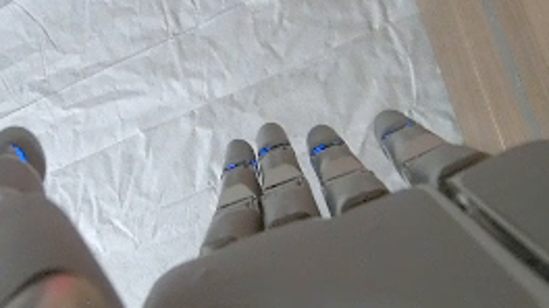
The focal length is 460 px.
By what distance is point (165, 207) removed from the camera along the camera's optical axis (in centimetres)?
71.4

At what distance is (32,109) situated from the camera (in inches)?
30.52

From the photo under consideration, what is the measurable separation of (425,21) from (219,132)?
0.316 metres

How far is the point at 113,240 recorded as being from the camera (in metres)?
0.726

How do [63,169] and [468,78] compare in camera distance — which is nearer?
[468,78]

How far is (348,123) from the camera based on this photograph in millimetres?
674

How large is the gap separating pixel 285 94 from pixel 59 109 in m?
0.402

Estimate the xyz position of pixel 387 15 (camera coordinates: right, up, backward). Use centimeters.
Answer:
(15.3, 18.1, -67.2)

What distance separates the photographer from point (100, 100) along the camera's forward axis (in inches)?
29.45

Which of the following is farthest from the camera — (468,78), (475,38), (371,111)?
(371,111)

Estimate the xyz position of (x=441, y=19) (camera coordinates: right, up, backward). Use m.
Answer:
(0.184, 0.142, -0.553)

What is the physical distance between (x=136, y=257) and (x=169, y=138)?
18.0 cm

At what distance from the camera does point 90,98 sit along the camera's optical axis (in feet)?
2.467

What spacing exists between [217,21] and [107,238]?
36.8cm

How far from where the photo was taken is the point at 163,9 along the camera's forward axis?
2.413 feet

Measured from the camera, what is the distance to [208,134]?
0.708m

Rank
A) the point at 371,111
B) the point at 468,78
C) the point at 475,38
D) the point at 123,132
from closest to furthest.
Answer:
the point at 475,38
the point at 468,78
the point at 371,111
the point at 123,132

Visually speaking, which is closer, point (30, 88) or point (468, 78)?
point (468, 78)

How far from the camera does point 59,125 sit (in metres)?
0.761

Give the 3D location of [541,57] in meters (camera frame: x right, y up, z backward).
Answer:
(0.166, 0.059, -0.325)

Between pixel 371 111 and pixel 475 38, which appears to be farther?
pixel 371 111

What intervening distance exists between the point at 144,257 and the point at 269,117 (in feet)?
0.916

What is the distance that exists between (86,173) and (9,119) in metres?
0.197
